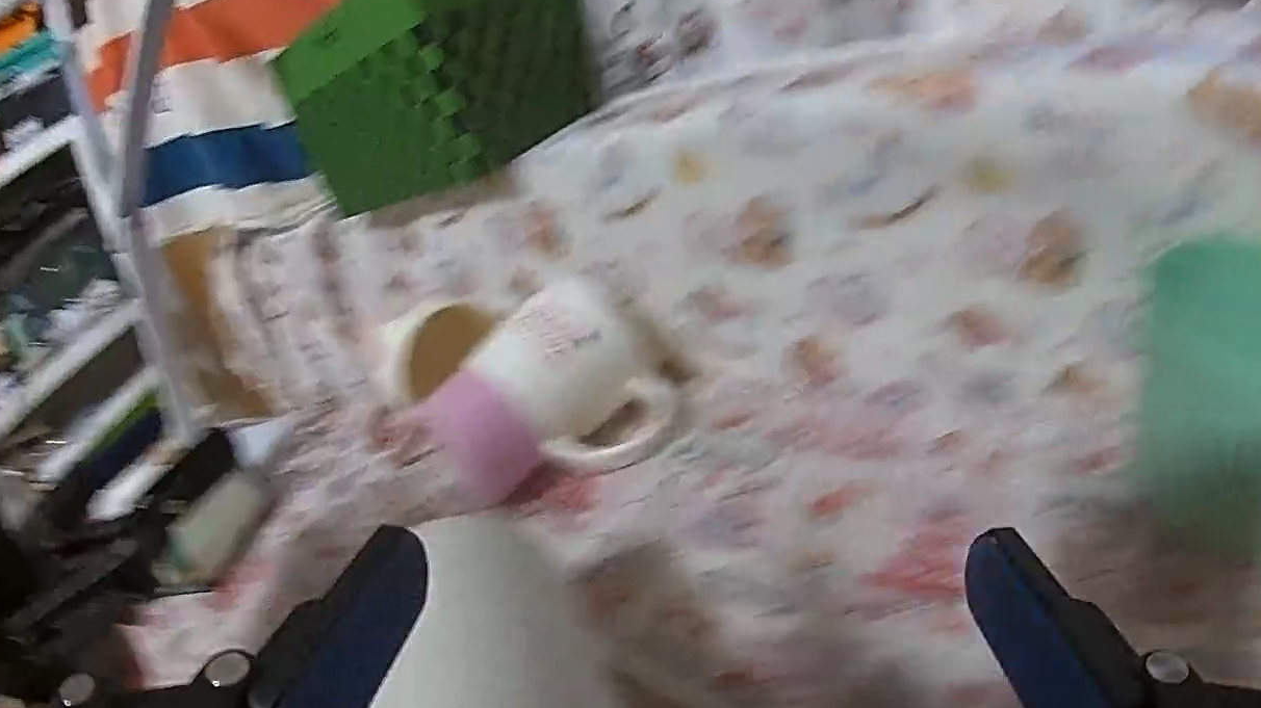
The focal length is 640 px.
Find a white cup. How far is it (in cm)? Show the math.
Location: (567, 361)
Edge pixels: (500, 324), (594, 472)
Span in pixels = √((594 − 500)² + (472 − 324)²) = 175 px
True span ≈ 8.9 cm
Distance from the camera = focal length × true span / span in pixels = 640 × 8.9 / 175 = 32.5 cm
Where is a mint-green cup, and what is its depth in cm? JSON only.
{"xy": [1237, 402], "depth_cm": 12.9}
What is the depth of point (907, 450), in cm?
27.0
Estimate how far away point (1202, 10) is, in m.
0.212
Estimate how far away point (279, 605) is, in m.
0.276
